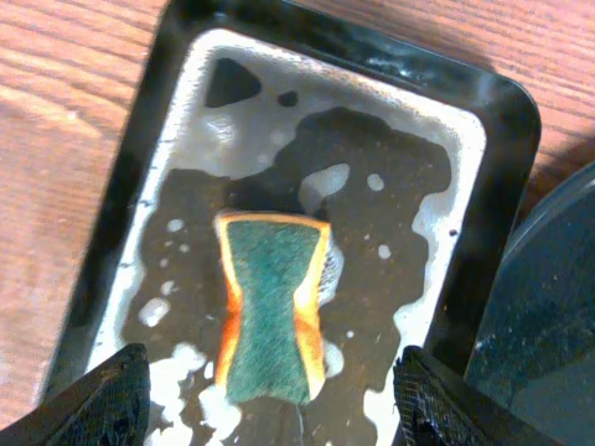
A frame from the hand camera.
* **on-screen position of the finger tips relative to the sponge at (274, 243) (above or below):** below
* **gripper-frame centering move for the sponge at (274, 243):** right: 0.001m; down: 0.022m
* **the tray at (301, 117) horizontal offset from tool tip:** right: 0.016m
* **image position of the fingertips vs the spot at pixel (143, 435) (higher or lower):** higher
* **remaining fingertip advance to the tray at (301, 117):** 0.153m
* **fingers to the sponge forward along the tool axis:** 0.099m
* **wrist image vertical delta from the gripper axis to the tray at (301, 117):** up: 0.028m
